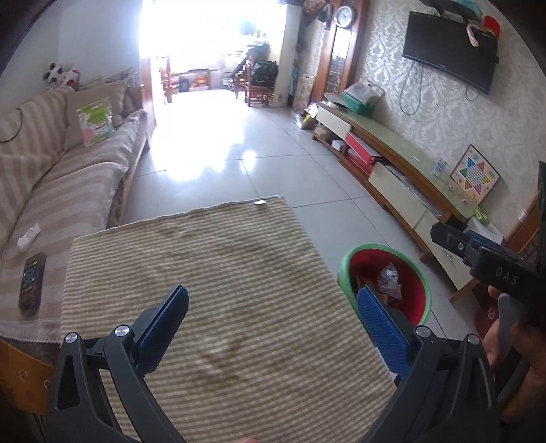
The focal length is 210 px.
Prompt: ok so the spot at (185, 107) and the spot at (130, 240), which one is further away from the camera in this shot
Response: The spot at (185, 107).

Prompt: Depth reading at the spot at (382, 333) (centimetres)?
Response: Its depth is about 7.8 cm.

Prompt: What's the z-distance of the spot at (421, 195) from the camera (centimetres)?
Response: Looks like 98.7 cm.

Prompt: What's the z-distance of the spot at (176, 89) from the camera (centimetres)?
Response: The camera is 318.9 cm from the spot at (176, 89).

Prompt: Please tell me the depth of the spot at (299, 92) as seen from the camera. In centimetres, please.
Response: Somewhere near 246.4 cm.

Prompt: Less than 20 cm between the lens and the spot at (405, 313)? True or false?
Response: False

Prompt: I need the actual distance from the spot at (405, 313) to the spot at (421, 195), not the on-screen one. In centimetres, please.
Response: Straight line: 87.1 cm.

